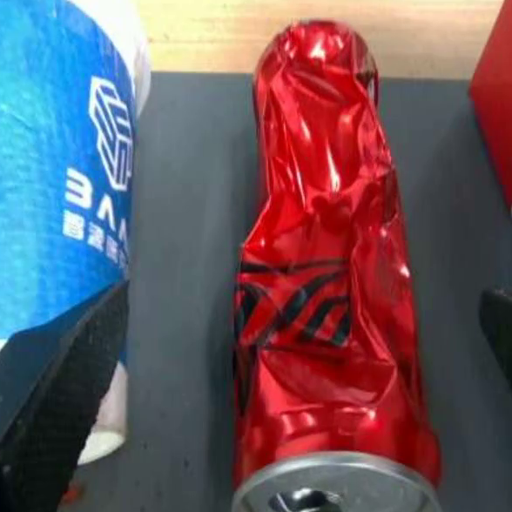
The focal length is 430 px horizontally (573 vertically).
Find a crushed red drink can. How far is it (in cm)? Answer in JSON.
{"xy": [336, 469], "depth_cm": 9.3}
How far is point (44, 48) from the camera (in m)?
0.118
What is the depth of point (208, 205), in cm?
18.9
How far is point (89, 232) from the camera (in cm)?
11.4
